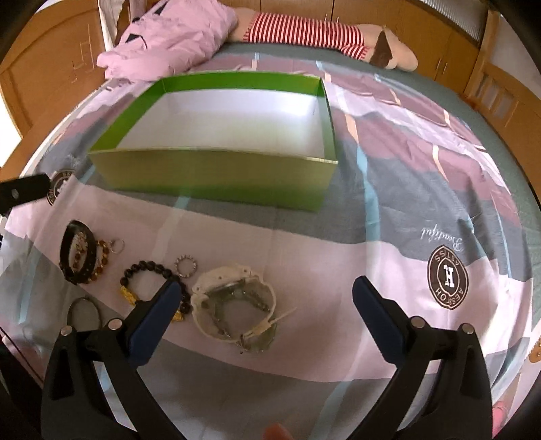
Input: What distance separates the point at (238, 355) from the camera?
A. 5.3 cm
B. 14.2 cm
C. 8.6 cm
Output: B.
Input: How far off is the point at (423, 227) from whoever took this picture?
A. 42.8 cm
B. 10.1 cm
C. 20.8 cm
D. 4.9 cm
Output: C.
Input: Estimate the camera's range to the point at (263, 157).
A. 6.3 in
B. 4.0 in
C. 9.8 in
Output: A.
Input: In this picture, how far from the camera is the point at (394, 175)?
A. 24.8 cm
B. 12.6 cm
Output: A.
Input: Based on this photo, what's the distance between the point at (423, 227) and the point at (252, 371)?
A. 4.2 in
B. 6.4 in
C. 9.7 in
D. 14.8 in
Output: C.
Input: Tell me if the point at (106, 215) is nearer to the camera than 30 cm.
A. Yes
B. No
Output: A.
